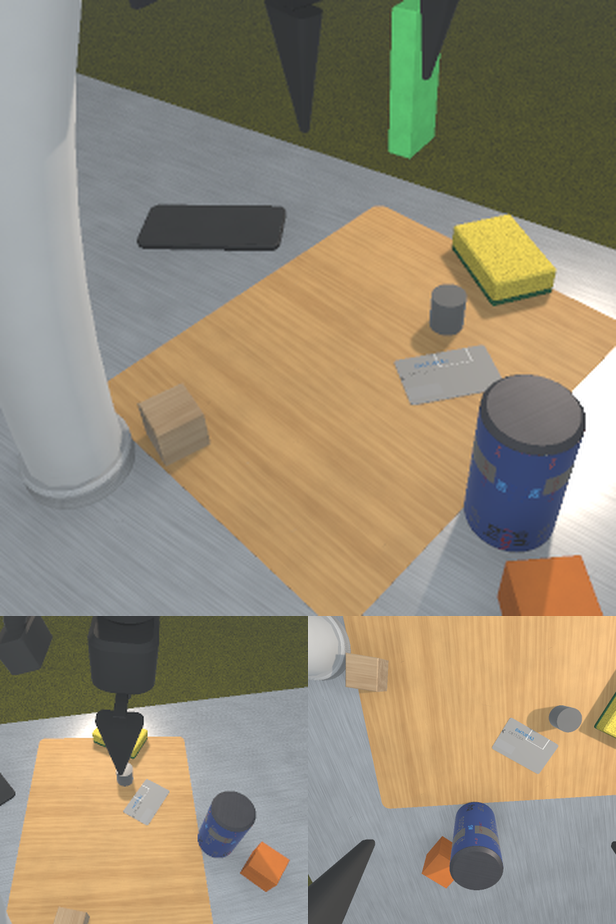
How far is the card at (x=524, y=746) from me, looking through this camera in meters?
0.368 meters

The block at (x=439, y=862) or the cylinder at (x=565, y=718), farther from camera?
The block

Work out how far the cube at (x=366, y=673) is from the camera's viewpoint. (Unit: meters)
0.304 meters

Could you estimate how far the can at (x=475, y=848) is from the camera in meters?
0.291 meters

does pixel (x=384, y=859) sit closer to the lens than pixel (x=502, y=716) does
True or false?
False

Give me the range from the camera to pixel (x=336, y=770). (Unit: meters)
0.394 meters

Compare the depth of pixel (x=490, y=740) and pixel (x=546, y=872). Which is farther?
Pixel (x=546, y=872)

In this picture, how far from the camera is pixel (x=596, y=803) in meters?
0.397 meters

